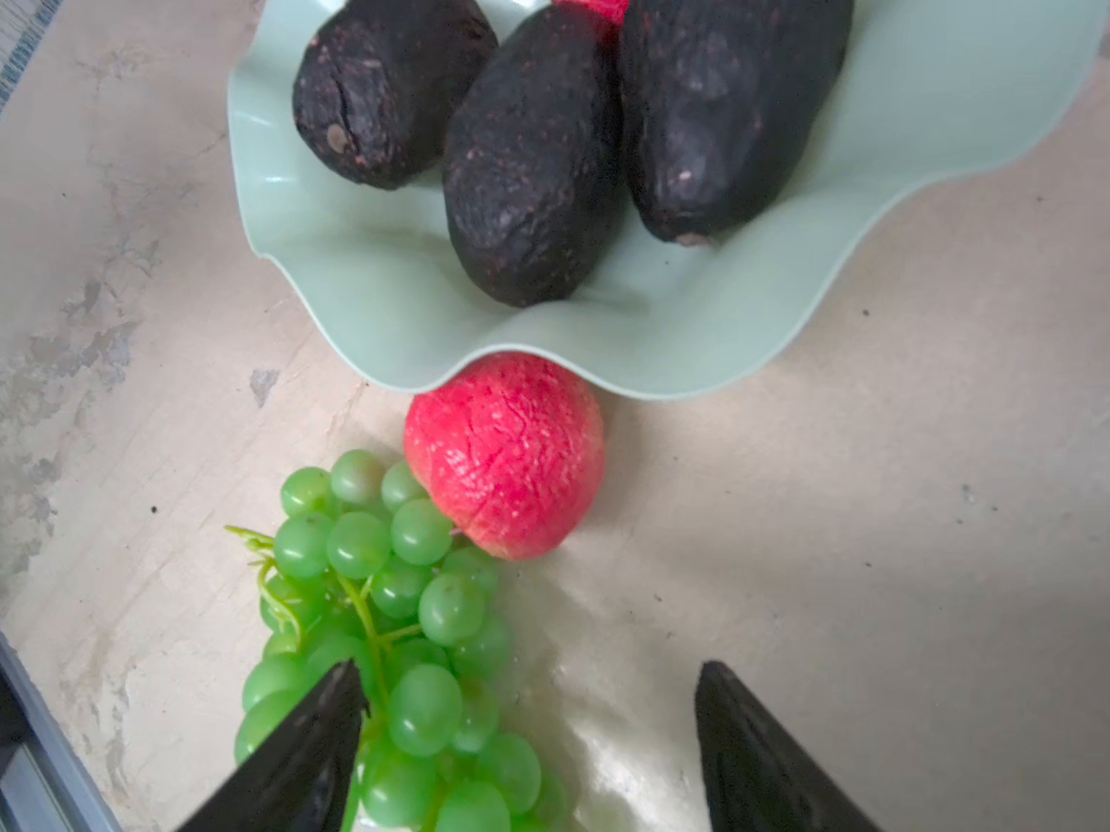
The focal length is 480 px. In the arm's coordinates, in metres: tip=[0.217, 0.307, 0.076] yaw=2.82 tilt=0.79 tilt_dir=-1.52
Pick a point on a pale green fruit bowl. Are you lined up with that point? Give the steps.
Pale green fruit bowl: pixel (961, 78)
Spot straight below the gripper: (592, 643)
Offset right in the image ~ 0.096 m
Offset up in the image ~ 0.119 m
Image right, in the arm's axes = (cos(yaw), sin(yaw)) = (cos(2.82), sin(2.82)) = (-0.949, 0.316)
Image up, in the arm's axes = (-sin(yaw), cos(yaw)) = (-0.316, -0.949)
Move = offset right * image right + offset up * image up = 0.096 * (-0.949, 0.316) + 0.119 * (-0.316, -0.949) = (-0.129, -0.083) m
New position = tip + move = (0.217, 0.307) + (-0.129, -0.083) = (0.088, 0.224) m
Distance to move = sqrt((-0.129)**2 + (-0.083)**2) = 0.153 m
Lined up (within 0.02 m)? 0.153 >= 0.02, so no
